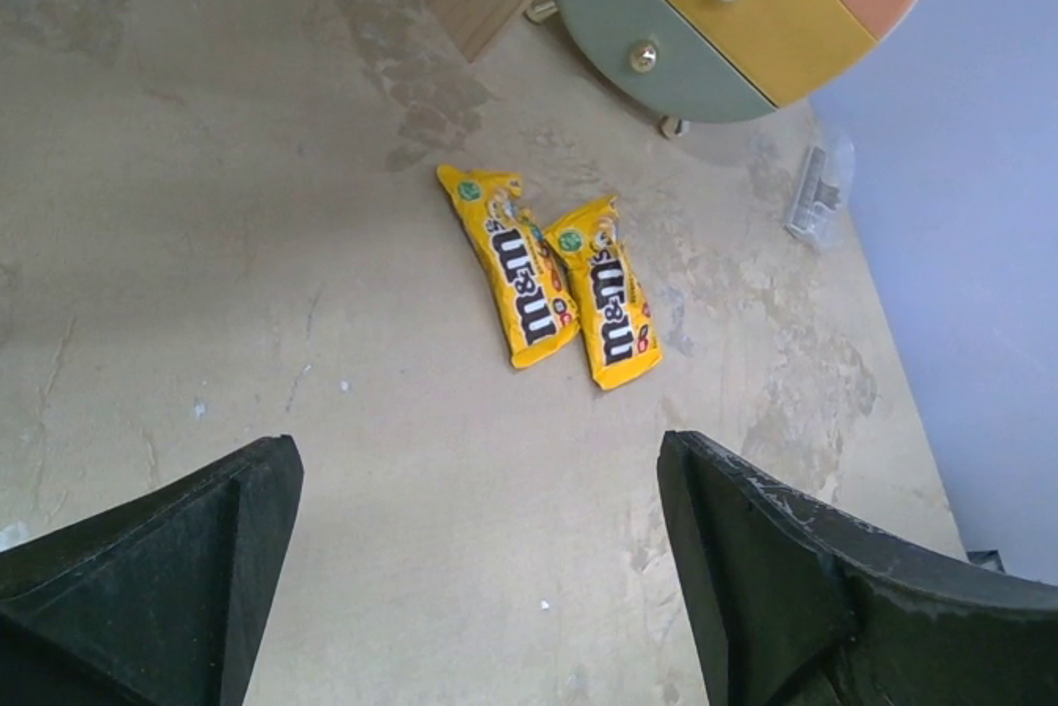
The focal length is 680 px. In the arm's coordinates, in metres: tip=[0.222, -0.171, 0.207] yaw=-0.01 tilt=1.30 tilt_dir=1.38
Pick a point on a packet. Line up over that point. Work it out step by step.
Packet: pixel (536, 305)
Going straight down, the gripper lands at: (249, 540)
Gap right in the picture ~ 0.145 m
Gap up in the picture ~ 0.147 m
Picture right, in the arm's axes = (cos(yaw), sin(yaw)) = (cos(-0.01), sin(-0.01)) = (1.000, -0.010)
Picture up, in the arm's axes = (-sin(yaw), cos(yaw)) = (0.010, 1.000)
Move = gap right * picture right + gap up * picture up = 0.145 * (1.000, -0.010) + 0.147 * (0.010, 1.000) = (0.146, 0.146) m
Goal = tip + move = (0.222, -0.171) + (0.146, 0.146) = (0.368, -0.025) m
Distance to move = sqrt(0.146**2 + 0.146**2) = 0.206 m
Lined up to begin with (within 0.02 m)? 0.206 >= 0.02, so no
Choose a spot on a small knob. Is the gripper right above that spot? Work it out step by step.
Small knob: pixel (642, 52)
Going straight down, the gripper lands at: (249, 540)
Gap right in the picture ~ 0.207 m
Gap up in the picture ~ 0.353 m
Picture right, in the arm's axes = (cos(yaw), sin(yaw)) = (cos(-0.01), sin(-0.01)) = (1.000, -0.010)
Picture up, in the arm's axes = (-sin(yaw), cos(yaw)) = (0.010, 1.000)
Move = gap right * picture right + gap up * picture up = 0.207 * (1.000, -0.010) + 0.353 * (0.010, 1.000) = (0.211, 0.351) m
Goal = tip + move = (0.222, -0.171) + (0.211, 0.351) = (0.433, 0.180) m
Distance to move = sqrt(0.211**2 + 0.351**2) = 0.410 m
Lined up (within 0.02 m)? 0.410 >= 0.02, so no
